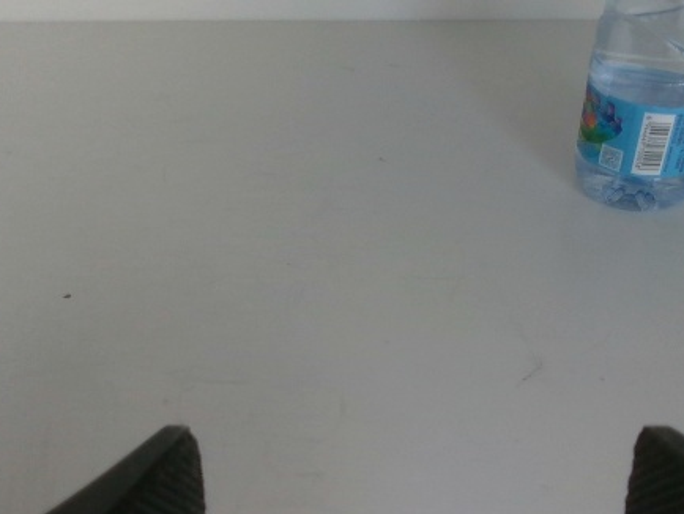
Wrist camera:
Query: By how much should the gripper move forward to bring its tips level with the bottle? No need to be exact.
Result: 24 cm
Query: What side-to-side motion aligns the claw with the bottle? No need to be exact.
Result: 12 cm to the right
